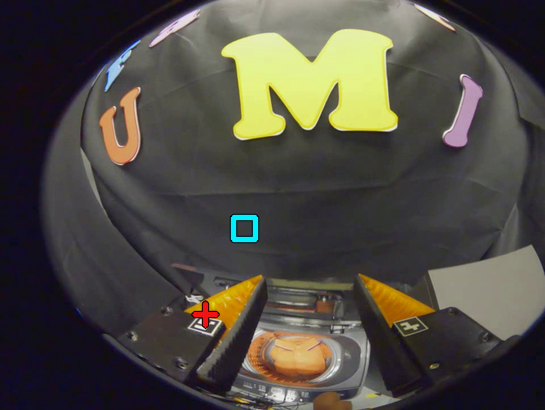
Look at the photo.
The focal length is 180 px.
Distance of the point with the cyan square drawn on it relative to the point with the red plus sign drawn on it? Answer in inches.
It's about 19.0 inches.
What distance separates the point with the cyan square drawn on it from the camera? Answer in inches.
Around 22.4 inches.
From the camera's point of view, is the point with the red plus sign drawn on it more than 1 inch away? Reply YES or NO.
YES
